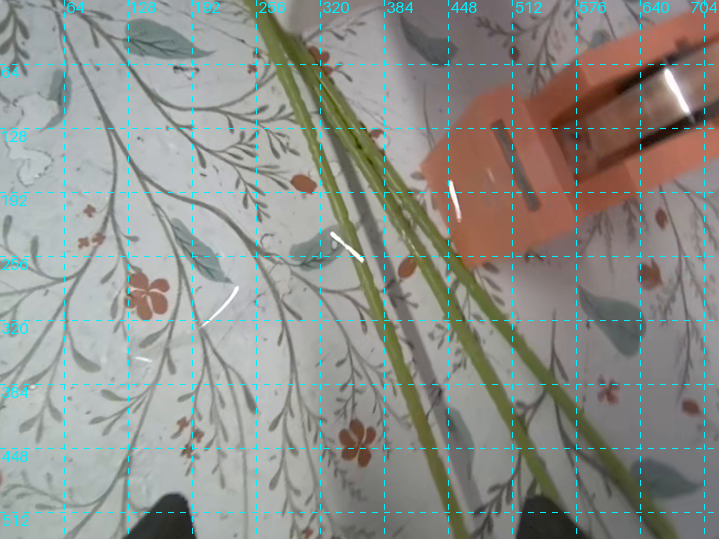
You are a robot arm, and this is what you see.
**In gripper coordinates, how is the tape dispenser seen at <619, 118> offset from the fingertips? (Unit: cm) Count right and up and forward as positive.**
7.9, 6.0, 8.5

